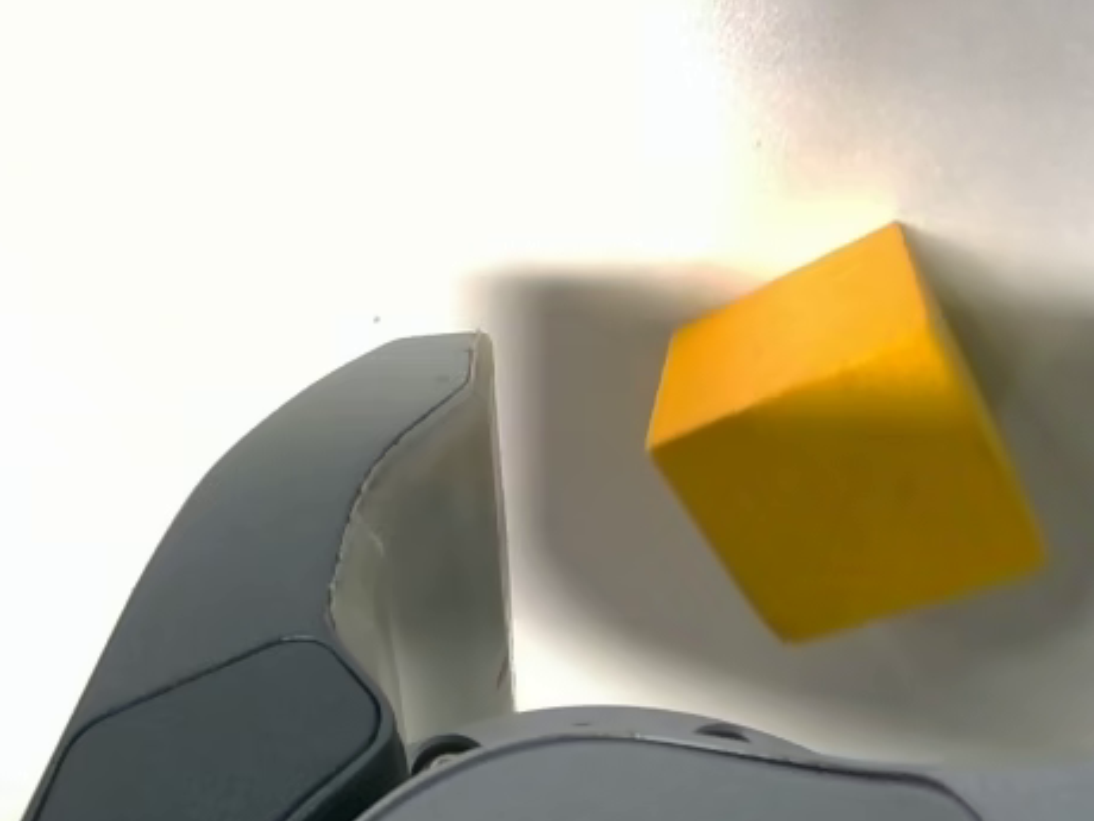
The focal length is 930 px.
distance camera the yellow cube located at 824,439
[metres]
about 0.13 m

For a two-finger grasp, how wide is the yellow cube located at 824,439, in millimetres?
about 42 mm

